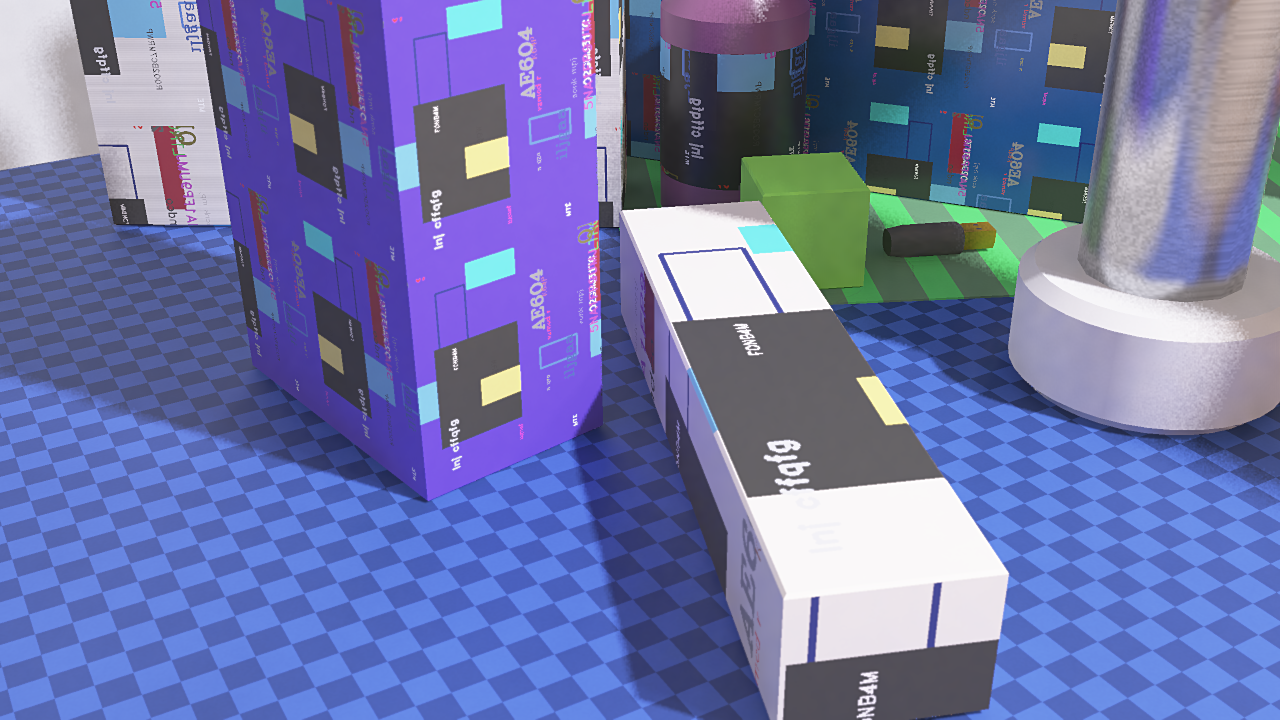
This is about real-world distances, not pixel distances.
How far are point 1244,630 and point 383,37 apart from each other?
0.232 metres

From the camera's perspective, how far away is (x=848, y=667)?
28.0 centimetres

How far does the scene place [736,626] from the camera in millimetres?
316

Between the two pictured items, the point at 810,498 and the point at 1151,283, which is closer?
the point at 810,498

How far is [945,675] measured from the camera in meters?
0.286

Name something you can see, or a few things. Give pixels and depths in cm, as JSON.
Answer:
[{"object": "plug", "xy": [937, 238], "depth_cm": 49.0}, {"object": "block", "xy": [814, 211], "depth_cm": 45.8}]

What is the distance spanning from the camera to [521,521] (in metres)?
0.356

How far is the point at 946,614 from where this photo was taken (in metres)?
0.278

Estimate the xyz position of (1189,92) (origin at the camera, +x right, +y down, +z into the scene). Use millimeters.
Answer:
(140, -68, 359)

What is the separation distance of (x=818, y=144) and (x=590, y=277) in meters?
0.205

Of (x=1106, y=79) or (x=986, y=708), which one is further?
(x=1106, y=79)

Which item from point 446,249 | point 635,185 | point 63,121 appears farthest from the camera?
point 63,121

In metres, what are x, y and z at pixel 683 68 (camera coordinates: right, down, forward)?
(0.015, -0.103, 0.499)

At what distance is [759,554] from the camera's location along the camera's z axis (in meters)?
0.287

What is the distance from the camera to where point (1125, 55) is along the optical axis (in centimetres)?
37.0

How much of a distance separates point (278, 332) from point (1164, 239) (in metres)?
0.247

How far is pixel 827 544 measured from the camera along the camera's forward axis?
28.4 centimetres

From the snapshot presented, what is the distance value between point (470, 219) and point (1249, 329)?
8.18 inches
